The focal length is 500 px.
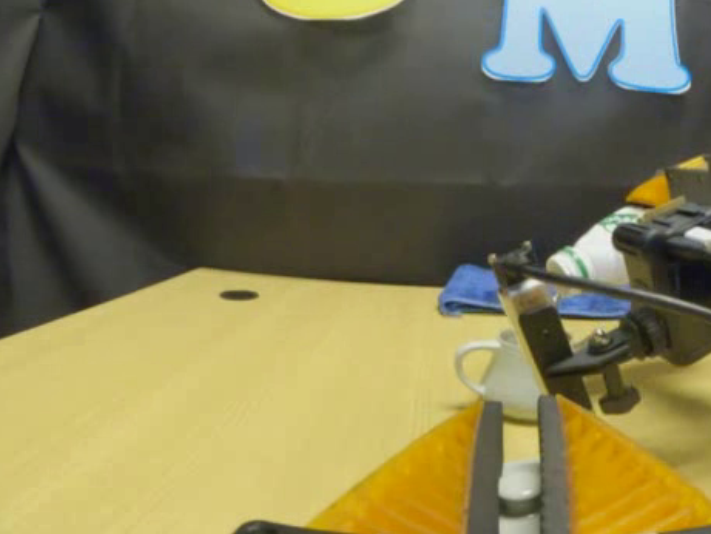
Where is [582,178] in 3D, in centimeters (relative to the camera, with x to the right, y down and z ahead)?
(36.1, -15.9, 71.6)

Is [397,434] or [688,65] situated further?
[688,65]

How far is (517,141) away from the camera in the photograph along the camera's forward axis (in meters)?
0.719

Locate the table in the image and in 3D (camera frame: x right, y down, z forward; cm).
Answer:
[139,425], at (-18.2, 14.5, 35.0)

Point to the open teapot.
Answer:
(497, 369)

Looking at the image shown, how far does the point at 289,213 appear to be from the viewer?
0.822m

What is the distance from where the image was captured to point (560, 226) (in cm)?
74.6

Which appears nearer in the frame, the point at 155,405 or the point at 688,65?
the point at 155,405

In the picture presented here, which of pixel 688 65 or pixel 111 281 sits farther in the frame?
pixel 111 281

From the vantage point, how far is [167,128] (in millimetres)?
802

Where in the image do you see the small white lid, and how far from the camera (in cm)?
(520,510), 9.0 cm

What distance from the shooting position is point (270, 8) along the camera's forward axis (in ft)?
2.412

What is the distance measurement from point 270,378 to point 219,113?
0.540 metres

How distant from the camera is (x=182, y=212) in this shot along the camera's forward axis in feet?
2.798

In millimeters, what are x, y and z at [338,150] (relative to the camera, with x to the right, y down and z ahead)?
(-32, -207, 769)

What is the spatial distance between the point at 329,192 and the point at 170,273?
0.370m

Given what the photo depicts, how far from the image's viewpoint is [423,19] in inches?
27.65

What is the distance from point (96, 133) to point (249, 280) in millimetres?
431

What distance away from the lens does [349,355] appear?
0.521 meters

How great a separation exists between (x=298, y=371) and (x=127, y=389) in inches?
6.79

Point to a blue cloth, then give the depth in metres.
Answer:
(469,290), 0.688 metres
